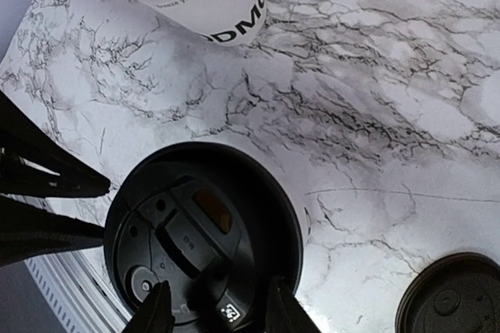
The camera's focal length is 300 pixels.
Which side of the image centre is crowded by the round black plastic lid seen at (449, 311), right or left? Right.
Would shoving the round black plastic lid seen at (449, 311) rightward bring it closer to the middle of the picture? No.
